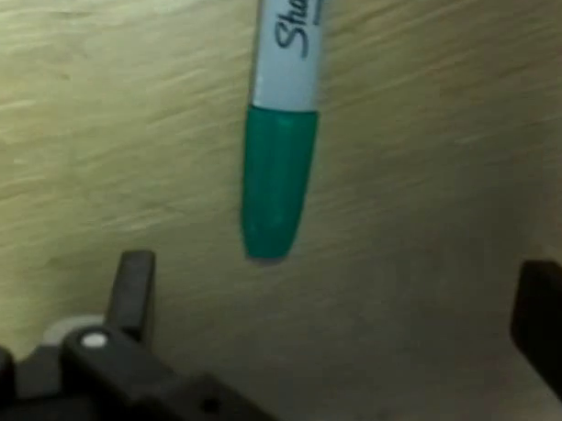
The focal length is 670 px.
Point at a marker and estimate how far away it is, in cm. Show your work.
Pixel: (289, 69)
Edge pixels: (252, 68), (318, 75)
Span in the image = √((318 - 252)² + (75 - 68)²) = 66 px
True span ≈ 2.0 cm
Depth = focal length · true span / span in the image = 670 · 2.0 / 66 = 20.3 cm
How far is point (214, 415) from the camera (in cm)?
9.3
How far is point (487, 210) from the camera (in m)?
0.25
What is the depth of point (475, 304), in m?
0.26
